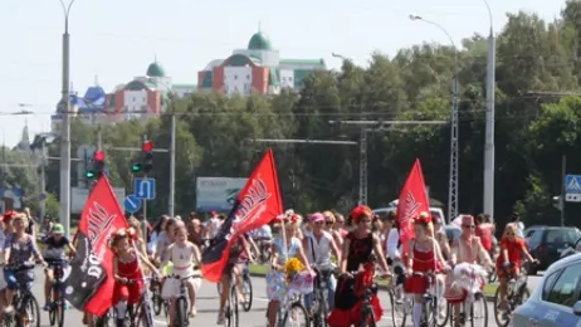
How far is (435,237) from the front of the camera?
2506 centimetres

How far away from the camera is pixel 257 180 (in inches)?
1008

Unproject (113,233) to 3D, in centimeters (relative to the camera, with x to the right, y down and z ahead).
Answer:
(-222, 88, 2275)

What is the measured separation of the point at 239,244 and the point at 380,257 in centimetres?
735

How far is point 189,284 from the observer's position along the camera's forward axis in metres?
23.3

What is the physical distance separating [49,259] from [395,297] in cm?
520

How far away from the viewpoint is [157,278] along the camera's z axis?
2456 centimetres

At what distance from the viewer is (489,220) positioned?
3144cm

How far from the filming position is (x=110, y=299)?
73.9 ft

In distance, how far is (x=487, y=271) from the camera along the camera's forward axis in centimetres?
2555

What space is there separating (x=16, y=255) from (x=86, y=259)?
5.64 ft

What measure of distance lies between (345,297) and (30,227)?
39.3 ft

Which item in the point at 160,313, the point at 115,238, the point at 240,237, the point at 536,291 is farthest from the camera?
the point at 160,313

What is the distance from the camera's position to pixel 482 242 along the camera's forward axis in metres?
28.9

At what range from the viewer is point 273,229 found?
79.9ft

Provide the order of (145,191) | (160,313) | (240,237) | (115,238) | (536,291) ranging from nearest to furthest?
(536,291) < (115,238) < (240,237) < (160,313) < (145,191)

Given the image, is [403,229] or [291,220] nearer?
[291,220]

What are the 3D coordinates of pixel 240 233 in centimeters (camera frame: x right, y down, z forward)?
(-71, 99, 2564)

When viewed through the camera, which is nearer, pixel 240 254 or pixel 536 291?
pixel 536 291

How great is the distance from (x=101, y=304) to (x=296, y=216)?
2.77 meters

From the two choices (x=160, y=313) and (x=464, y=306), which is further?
(x=160, y=313)

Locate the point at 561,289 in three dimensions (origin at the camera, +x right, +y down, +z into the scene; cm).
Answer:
(202, 94, 1338)

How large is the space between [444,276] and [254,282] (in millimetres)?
23757
